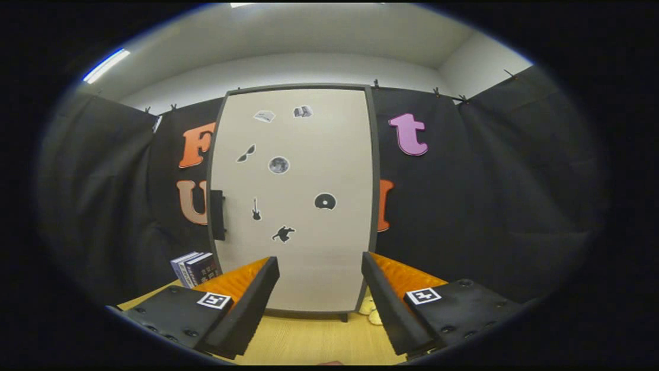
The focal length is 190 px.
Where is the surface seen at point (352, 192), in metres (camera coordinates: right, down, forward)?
(0.049, 0.018, 0.413)

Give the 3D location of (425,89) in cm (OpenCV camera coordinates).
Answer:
(81.4, -91.8, 128.5)

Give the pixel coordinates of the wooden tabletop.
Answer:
(313, 341)

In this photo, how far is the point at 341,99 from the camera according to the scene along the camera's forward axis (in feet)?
1.439

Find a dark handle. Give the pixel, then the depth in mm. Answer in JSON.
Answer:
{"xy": [217, 214], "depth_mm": 370}

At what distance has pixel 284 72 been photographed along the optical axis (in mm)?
1197

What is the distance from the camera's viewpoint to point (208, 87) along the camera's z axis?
111.7 centimetres

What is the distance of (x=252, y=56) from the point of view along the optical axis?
1210 millimetres

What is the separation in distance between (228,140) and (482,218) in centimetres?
118.4

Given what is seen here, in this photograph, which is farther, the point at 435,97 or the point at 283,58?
the point at 283,58

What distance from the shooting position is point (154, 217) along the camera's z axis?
815mm

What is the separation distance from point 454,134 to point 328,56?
1.191 m

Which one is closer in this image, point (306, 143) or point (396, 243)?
point (306, 143)

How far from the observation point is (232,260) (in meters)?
0.396

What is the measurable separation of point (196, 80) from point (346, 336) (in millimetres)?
2107

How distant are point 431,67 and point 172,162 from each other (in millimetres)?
2371

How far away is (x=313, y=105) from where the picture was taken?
17.04 inches

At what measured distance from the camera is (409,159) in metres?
0.886
